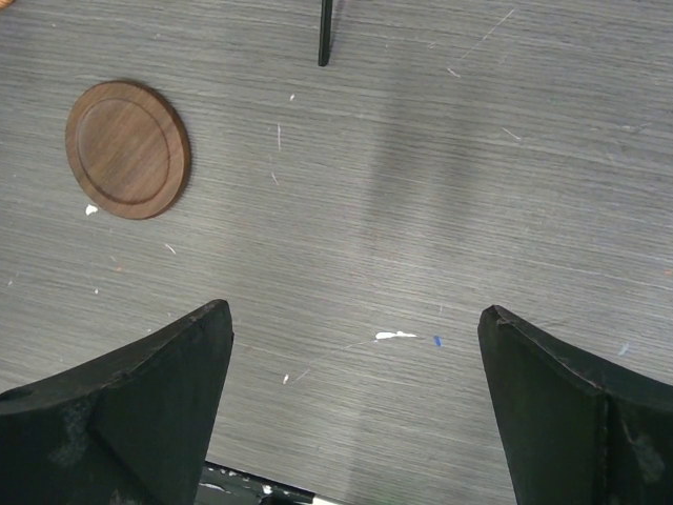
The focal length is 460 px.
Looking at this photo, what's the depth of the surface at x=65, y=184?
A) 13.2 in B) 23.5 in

A) 13.2 in

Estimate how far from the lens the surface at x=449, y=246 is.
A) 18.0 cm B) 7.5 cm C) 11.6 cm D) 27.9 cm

D) 27.9 cm

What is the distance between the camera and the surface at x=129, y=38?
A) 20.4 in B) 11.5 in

B) 11.5 in

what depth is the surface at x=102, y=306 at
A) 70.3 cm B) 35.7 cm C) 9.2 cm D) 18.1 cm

B) 35.7 cm

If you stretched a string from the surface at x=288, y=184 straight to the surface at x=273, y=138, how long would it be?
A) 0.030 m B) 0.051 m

A) 0.030 m

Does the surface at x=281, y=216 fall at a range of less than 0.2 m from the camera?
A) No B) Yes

A) No

